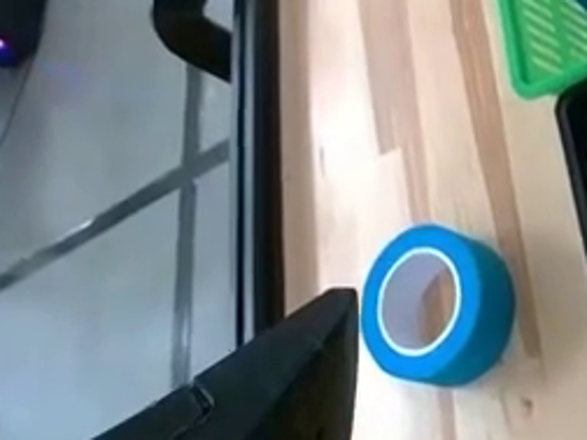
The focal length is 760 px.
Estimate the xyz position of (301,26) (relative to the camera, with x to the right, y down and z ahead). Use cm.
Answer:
(0.6, -11.3, 44.8)

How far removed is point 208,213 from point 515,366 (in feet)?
5.70

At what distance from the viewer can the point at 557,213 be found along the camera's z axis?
0.28 m

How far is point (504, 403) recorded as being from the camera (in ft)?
0.91

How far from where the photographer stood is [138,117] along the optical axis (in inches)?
95.00

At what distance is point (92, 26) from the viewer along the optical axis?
113.09 inches

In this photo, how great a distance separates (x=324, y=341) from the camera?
0.08 metres

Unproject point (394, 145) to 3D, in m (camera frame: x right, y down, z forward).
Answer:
(0.050, -0.036, 0.362)

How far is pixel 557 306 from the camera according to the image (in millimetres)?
269

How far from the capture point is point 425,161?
1.124 feet

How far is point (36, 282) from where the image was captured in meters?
2.56

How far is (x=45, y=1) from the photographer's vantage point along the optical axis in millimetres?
3299

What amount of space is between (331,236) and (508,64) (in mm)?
154

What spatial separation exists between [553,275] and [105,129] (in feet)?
7.83

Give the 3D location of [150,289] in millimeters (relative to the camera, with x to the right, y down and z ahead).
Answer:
(-352, 179, 2077)

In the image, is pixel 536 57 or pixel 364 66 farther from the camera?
pixel 364 66

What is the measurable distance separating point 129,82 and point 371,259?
2.28m

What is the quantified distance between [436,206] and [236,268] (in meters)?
0.12

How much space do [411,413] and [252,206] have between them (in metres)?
0.15
